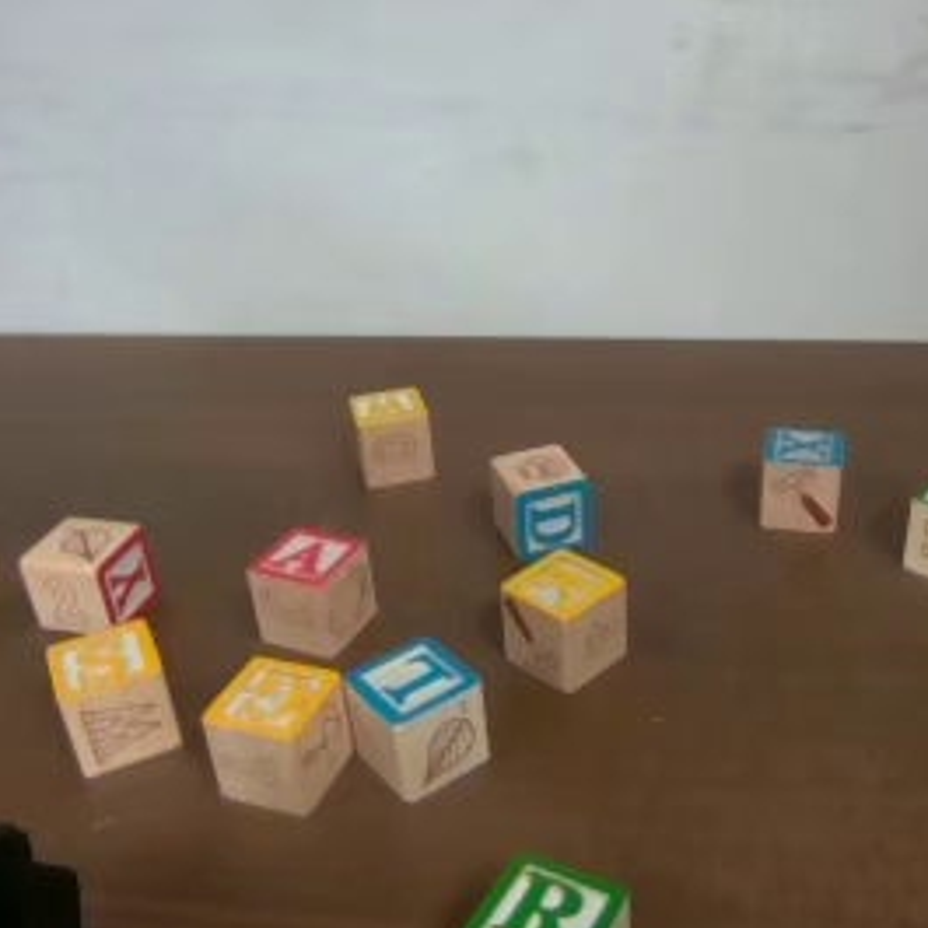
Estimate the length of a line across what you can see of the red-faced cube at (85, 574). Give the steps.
Actual size: about 4.2 cm
Opposite edges: (28, 593), (148, 554)
Size in the image = sqrt((148 - 28)^2 + (593 - 554)^2) = 126 px
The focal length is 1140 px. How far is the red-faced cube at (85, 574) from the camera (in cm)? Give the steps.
Distance from the camera = focal length * actual size / size in the image = 1140 * 4.2 / 126 = 38.0 cm
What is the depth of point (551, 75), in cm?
56.8
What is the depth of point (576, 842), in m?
0.318
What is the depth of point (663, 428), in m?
0.539
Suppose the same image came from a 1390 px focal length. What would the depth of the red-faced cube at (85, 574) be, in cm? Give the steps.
Distance from the camera = focal length * actual size / size in the image = 1390 * 4.2 / 126 = 46.3 cm
